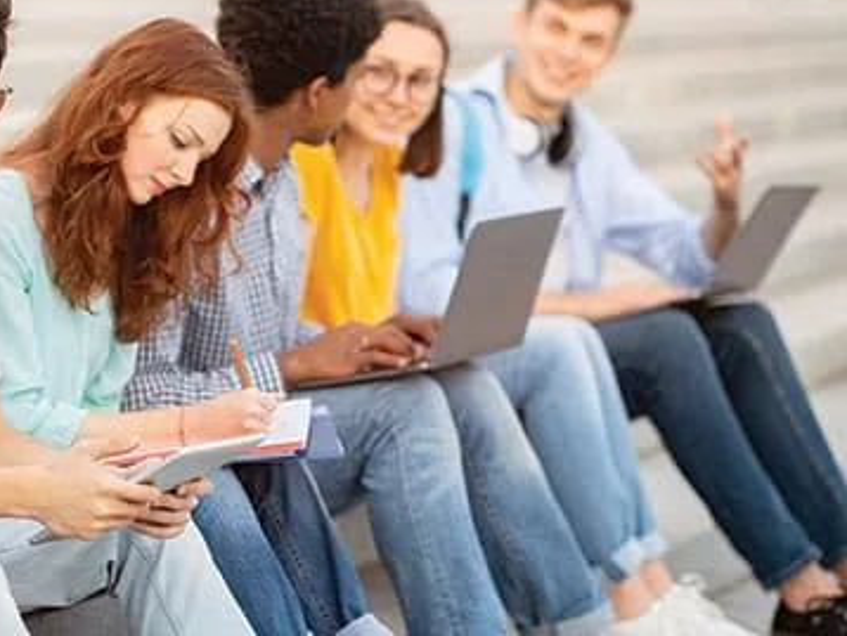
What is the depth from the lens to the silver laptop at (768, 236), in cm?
957.9
